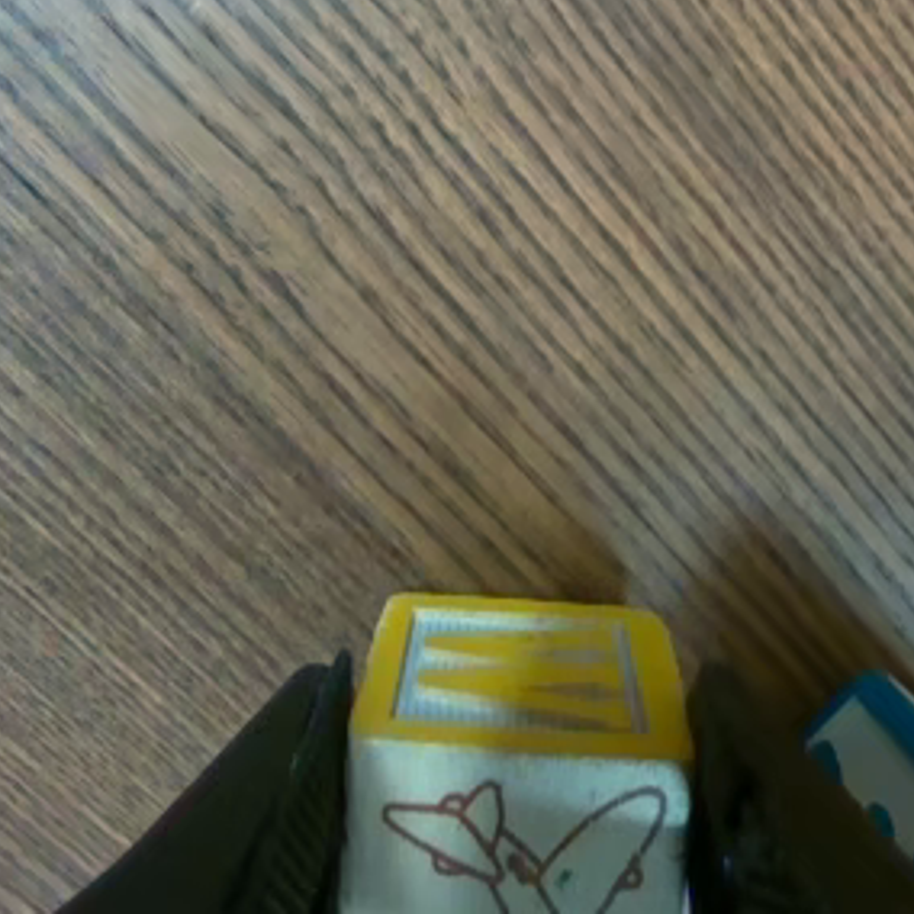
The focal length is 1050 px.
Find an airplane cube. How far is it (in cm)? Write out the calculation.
Location: (516, 725)
Edges: (352, 754), (690, 754)
Apparent size = 690 - 352 = 338 px
Physical size: about 2.6 cm
Distance = focal length * physical size / apparent size = 1050 * 2.6 / 338 = 8.1 cm
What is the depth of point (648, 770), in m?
0.080
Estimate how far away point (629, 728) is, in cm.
8.4
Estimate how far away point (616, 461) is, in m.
0.114
